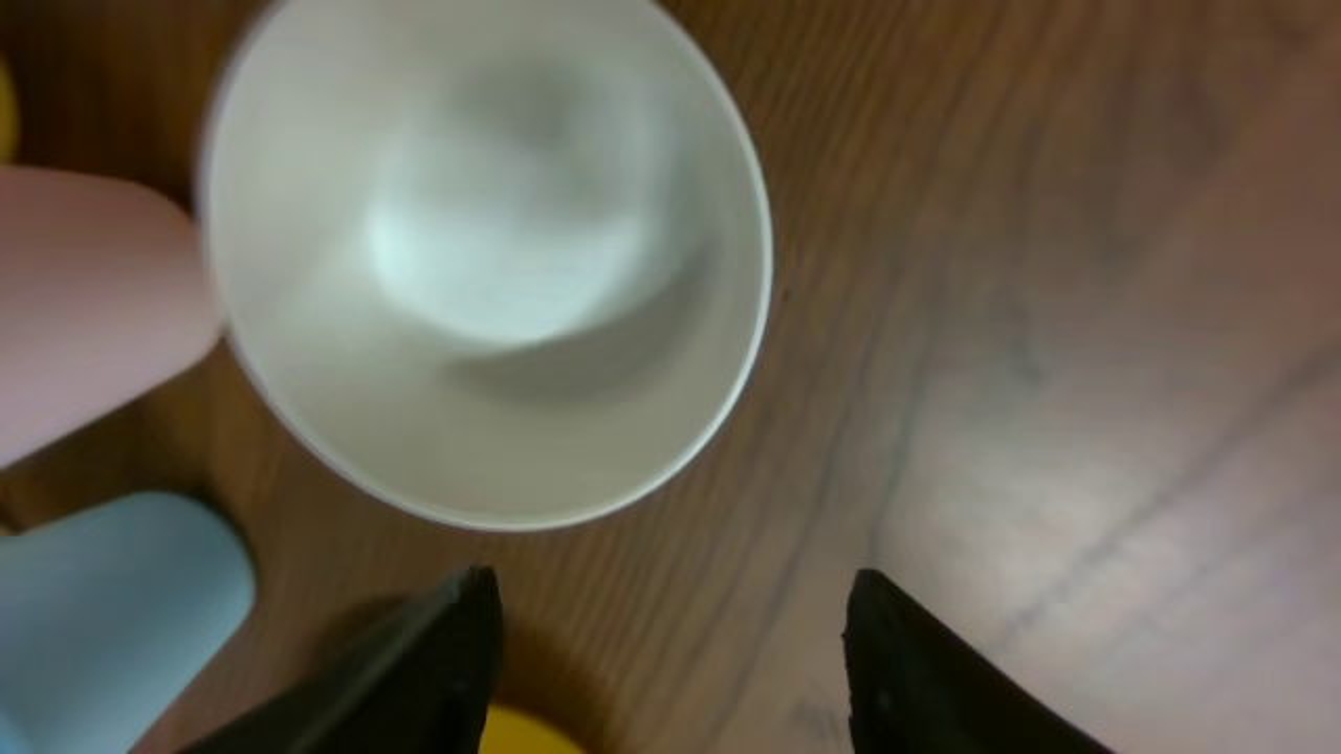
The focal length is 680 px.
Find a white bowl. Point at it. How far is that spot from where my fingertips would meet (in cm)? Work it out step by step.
Where the fingertips would meet: pixel (662, 623), depth ≈ 9.5 cm
White bowl: pixel (487, 202), depth ≈ 17.8 cm
Forward = object depth - fingertip depth = 17.8 - 9.5 = 8.3 cm
Right of the fingertips ≈ -4.6 cm
Down from the fingertips ≈ -8.0 cm
Total distance = sqrt(forward^2 + right^2 + down^2) = sqrt(8.3^2 + (-4.6)^2 + (-8.0)^2) = 12.4 cm
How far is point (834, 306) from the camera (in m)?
0.172
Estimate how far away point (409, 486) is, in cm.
15.4
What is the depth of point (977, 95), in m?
0.153
